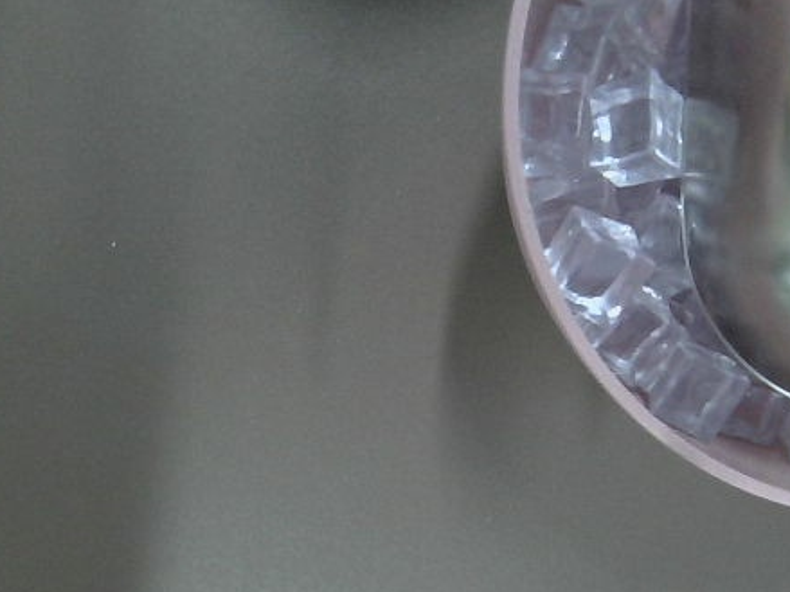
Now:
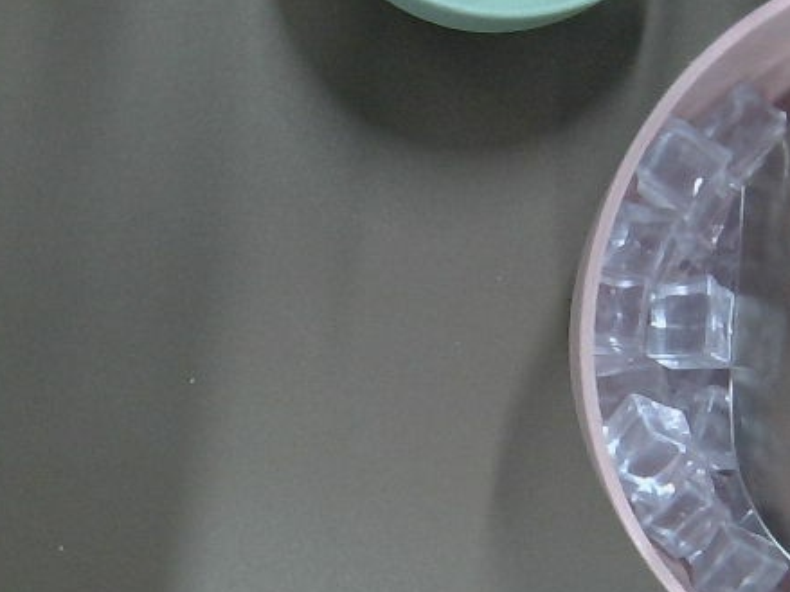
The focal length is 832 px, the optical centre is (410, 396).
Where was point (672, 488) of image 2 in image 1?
[622, 307]
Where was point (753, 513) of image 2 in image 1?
[711, 329]
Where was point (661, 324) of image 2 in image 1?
[605, 136]
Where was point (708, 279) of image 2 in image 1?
[651, 80]
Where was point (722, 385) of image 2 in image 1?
[672, 195]
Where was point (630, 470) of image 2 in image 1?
[576, 290]
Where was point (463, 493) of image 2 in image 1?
[412, 356]
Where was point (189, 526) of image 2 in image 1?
[120, 404]
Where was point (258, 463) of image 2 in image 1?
[189, 333]
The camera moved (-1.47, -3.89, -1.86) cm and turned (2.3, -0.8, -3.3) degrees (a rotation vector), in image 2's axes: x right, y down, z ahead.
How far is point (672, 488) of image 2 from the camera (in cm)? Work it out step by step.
Match in image 1: (622, 307)
Lens distortion: small
Without the rotation = (622, 307) rotated by (-2.3, 0.8, 3.3) degrees = (638, 353)
Parallax in y = 353 - 488 = -135 px
Pixels from centre = 353 - 396 = -43 px
Depth = (focal length × move down - pixels from centre × move ahead) / parallax = (832 × (-3.89) - (-43) × (-1.86)) / (-135) = (-3236.48 - 79.98) / (-135) = -3316.46 / (-135) = 24.6 cm
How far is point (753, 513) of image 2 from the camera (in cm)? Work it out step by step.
Match in image 1: (711, 329)
Lens distortion: small
Without the rotation = (711, 329) rotated by (-2.3, 0.8, 3.3) degrees = (726, 380)
Parallax in y = 380 - 513 = -133 px
Pixels from centre = 380 - 396 = -16 px
Depth = (focal length × move down - pixels from centre × move ahead) / parallax = (832 × (-3.89) - (-16) × (-1.86)) / (-133) = (-3236.48 - 29.76) / (-133) = -3266.24 / (-133) = 24.6 cm
